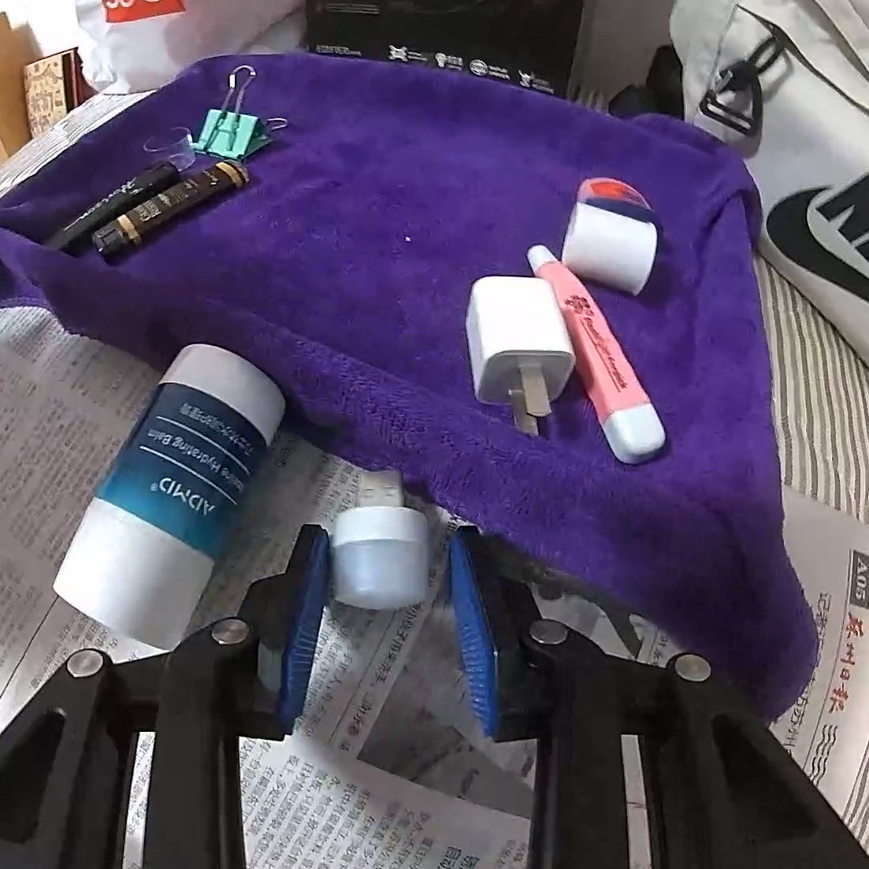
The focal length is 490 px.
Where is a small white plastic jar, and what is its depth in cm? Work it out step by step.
Location: (380, 561)
Edge pixels: (331, 540), (431, 540)
Size in the image = 431 - 331 = 100 px
True size ≈ 2.2 cm
Depth = focal length * true size / size in the image = 490 * 2.2 / 100 = 10.8 cm
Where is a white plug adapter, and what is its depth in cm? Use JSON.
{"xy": [518, 347], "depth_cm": 12.1}
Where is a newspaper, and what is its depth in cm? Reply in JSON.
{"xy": [9, 480], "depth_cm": 13.3}
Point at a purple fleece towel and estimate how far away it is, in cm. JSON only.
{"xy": [380, 197], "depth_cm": 19.9}
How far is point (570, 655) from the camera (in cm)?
6.8
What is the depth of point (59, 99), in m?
0.491
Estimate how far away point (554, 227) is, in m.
0.187
